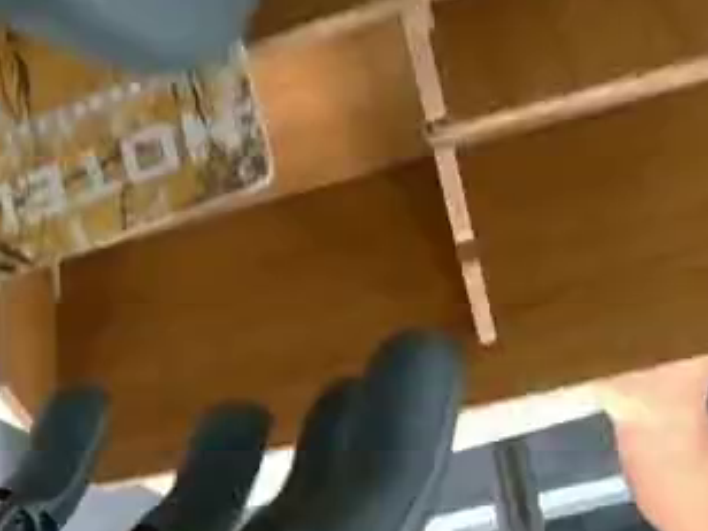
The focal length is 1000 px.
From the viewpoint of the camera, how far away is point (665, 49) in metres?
0.177

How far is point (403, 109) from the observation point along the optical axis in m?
0.225

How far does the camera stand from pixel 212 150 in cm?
16.6

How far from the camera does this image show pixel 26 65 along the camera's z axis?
6.67 inches

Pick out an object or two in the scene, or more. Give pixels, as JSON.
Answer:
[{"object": "box", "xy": [702, 191]}]

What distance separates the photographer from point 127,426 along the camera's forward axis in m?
0.222
